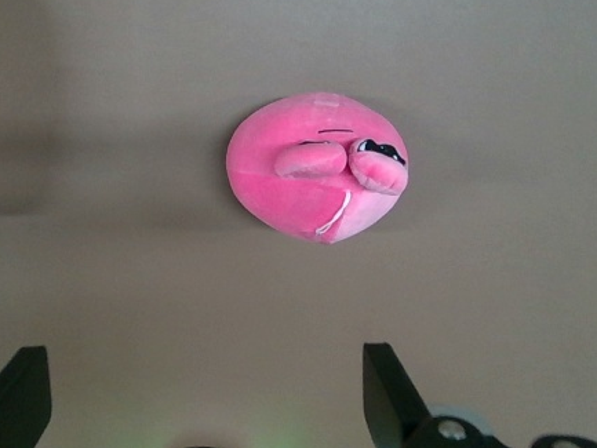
Q1. Gripper pointing at the toy at (320, 167) with under 5 cm of offset from its axis?
A1. No

Q2. Approach-axis distance from fingertips to the toy at (320, 167), please. Use centimetres. Number only.
A2. 28.4

